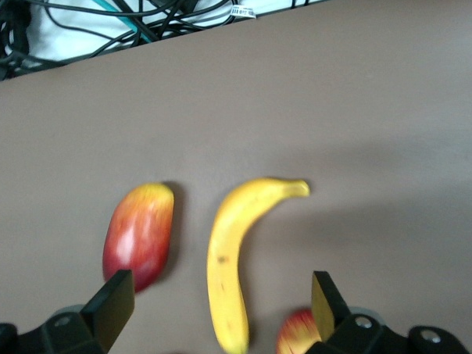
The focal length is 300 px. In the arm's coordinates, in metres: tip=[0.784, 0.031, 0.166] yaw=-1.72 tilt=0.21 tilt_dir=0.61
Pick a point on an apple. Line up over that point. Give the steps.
Apple: at (295, 334)
Where the gripper would land: (255, 239)
Error right in the image: about 0.040 m
Error up in the image: about -0.079 m
Image right, in the arm's axes = (cos(yaw), sin(yaw)) = (cos(-1.72), sin(-1.72)) = (-0.149, -0.989)
Image up, in the arm's axes = (-sin(yaw), cos(yaw)) = (0.989, -0.149)
Move = error right * image right + error up * image up = 0.040 * (-0.149, -0.989) + (-0.079) * (0.989, -0.149) = (-0.084, -0.028) m
Goal = tip + move = (0.784, 0.031) + (-0.084, -0.028) = (0.700, 0.003) m
Distance to move = sqrt((-0.084)^2 + (-0.028)^2) = 0.089 m
Already lined up (within 0.02 m)? 0.089 >= 0.02, so no
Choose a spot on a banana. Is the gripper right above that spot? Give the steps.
Banana: at (227, 262)
Where the gripper would land: (255, 239)
Error right in the image: about -0.023 m
Error up in the image: about -0.017 m
Image right, in the arm's axes = (cos(yaw), sin(yaw)) = (cos(-1.72), sin(-1.72)) = (-0.149, -0.989)
Image up, in the arm's axes = (-sin(yaw), cos(yaw)) = (0.989, -0.149)
Move = error right * image right + error up * image up = -0.023 * (-0.149, -0.989) + (-0.017) * (0.989, -0.149) = (-0.013, 0.025) m
Goal = tip + move = (0.784, 0.031) + (-0.013, 0.025) = (0.771, 0.056) m
Distance to move = sqrt((-0.013)^2 + 0.025^2) = 0.028 m
Lined up (within 0.02 m)? 0.028 >= 0.02, so no
